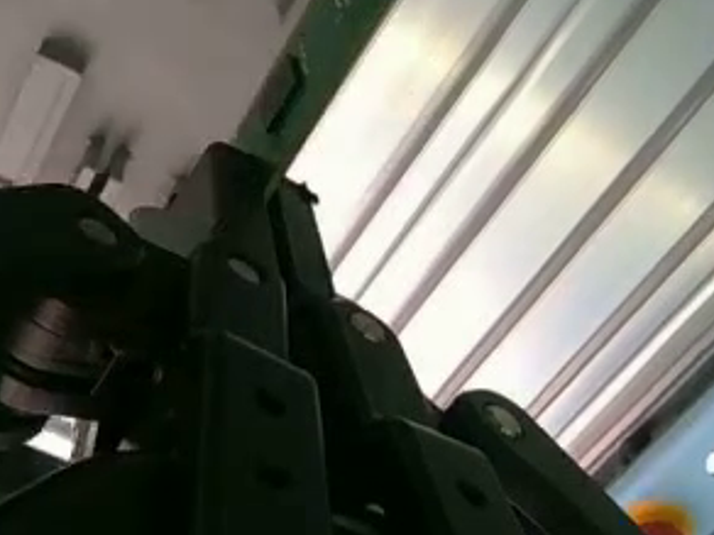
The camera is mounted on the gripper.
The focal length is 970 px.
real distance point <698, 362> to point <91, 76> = 27.9 centimeters
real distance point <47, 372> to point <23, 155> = 24.9 centimeters
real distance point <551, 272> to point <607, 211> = 3.2 centimeters
